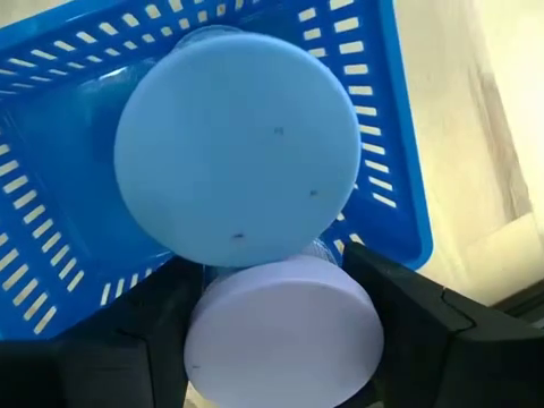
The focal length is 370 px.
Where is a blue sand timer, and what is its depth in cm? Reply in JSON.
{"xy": [237, 147], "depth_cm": 6.4}
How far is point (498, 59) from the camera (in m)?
0.164
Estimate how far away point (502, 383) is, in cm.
5.0
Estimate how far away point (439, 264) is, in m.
0.200
